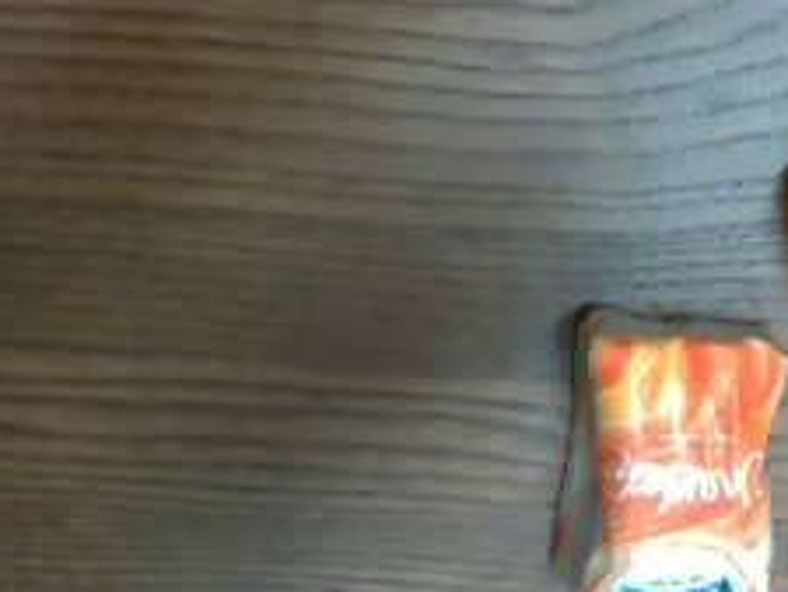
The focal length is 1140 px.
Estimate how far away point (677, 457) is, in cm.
27.4
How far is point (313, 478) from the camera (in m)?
0.302
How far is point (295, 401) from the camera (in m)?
0.298
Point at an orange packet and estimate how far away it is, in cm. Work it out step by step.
Position in the image: (681, 376)
Edge pixels: (569, 463), (765, 481)
Span in pixels = √((765 - 569)² + (481 - 463)²) = 197 px
Physical span ≈ 4.8 cm
Depth = focal length · physical span / span in pixels = 1140 · 4.8 / 197 = 27.8 cm
